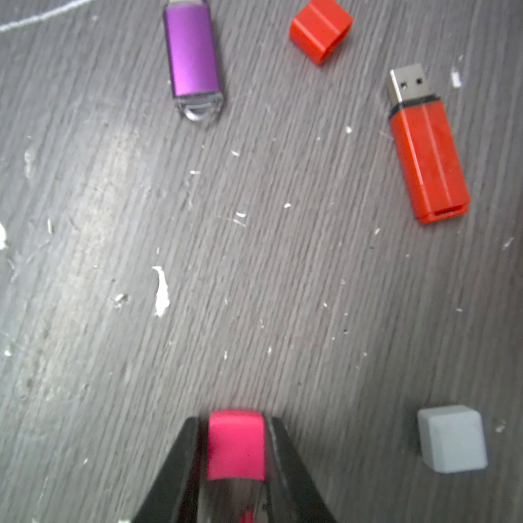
Operator: On the horizontal interval spanning the centers of the pink cap @ (236, 453) and the red cap @ (321, 29), which end, left or right, is the pink cap @ (236, 453) at?
Robot: Left.
Operator: If you cut the picture in two and binned the half with the red USB drive @ (428, 158), which half, right or left, did you bin?
Robot: Right.
Operator: If I'm looking into the lens and want the pink cap @ (236, 453) moved next to the red cap @ (321, 29), do I move it to my left or right?
Robot: Left.
Operator: To drag the purple metallic USB drive @ (192, 59) away from the red USB drive @ (428, 158), should I pull it rightward in the picture?
Robot: No.
